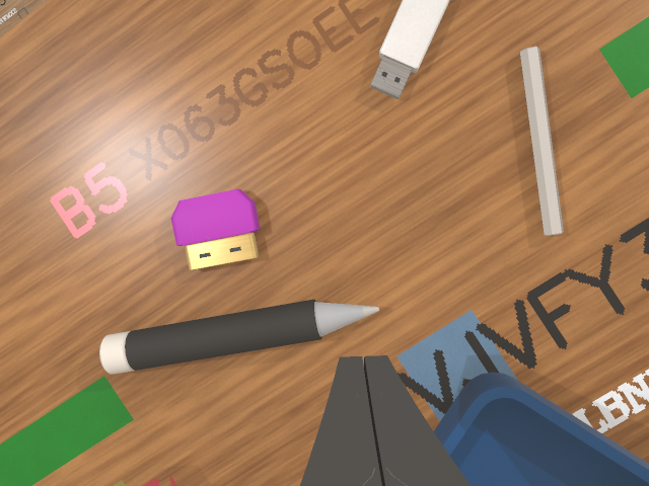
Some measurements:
Prompt: distance the marker seen at (226, 334) and the plug seen at (216, 229)
(in centimetres)
Response: 4.1 cm

Prompt: what is distance of pixel (29, 177) to the camera
(in centimetres)
Response: 22.3 cm

Prompt: How much distance separates the camera from the plug seen at (216, 229)? (in centimetres)
Response: 20.8 cm

Prompt: How far away from the viewer does the marker seen at (226, 334) sit? (in centimetres)
Response: 20.4 cm

